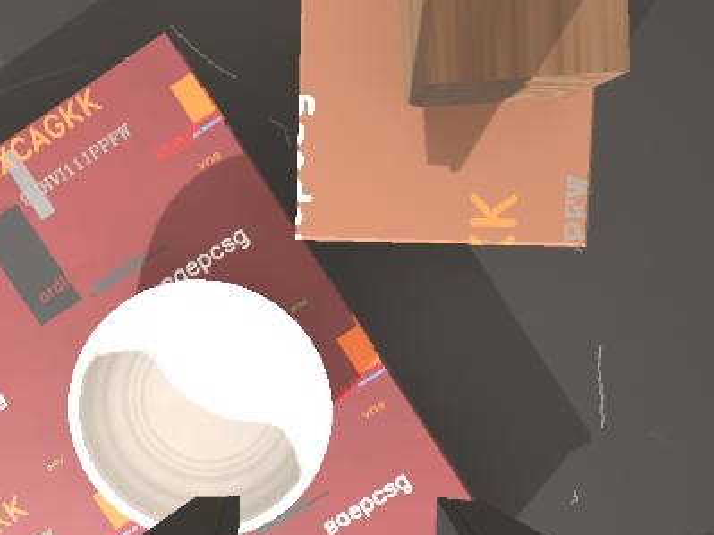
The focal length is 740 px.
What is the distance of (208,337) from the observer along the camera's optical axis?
0.779ft

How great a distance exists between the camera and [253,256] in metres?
0.240

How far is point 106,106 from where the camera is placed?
0.234 m

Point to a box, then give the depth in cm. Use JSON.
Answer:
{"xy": [417, 151], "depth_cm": 17.7}

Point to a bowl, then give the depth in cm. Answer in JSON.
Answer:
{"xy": [199, 403], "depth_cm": 23.9}

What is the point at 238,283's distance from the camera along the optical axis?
241mm

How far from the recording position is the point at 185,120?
236 millimetres

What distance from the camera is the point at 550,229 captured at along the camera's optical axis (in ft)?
0.593

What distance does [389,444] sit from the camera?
9.75 inches

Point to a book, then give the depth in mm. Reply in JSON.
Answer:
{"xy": [18, 319], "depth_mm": 237}

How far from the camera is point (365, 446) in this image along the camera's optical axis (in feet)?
0.811

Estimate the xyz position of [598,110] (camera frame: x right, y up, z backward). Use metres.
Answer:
(0.085, 0.056, -0.270)

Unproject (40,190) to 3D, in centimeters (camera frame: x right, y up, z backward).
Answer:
(-10.3, 2.5, -23.5)
